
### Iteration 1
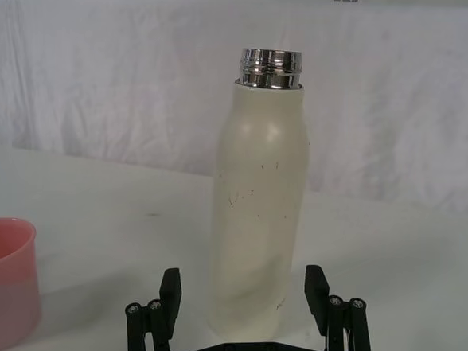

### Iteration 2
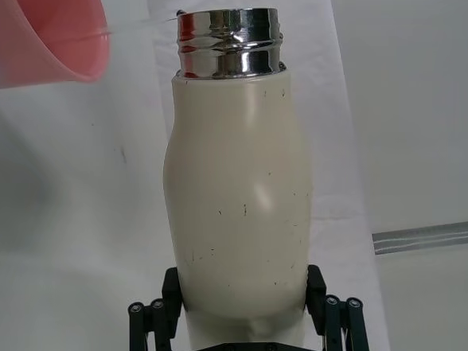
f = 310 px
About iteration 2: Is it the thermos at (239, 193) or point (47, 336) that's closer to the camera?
The thermos at (239, 193).
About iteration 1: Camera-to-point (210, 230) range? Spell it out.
Forty-two centimetres.
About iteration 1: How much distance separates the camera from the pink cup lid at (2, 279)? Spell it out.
Twenty-two centimetres.
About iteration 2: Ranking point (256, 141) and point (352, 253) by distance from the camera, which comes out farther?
Point (352, 253).
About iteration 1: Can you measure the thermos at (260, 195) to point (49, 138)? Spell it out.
Sixty-five centimetres.
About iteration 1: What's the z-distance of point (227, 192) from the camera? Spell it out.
Twenty-one centimetres.
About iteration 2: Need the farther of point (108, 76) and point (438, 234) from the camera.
Point (438, 234).
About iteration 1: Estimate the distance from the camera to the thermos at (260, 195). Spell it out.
Nineteen centimetres.
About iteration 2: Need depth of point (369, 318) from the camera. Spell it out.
Fifty-two centimetres.
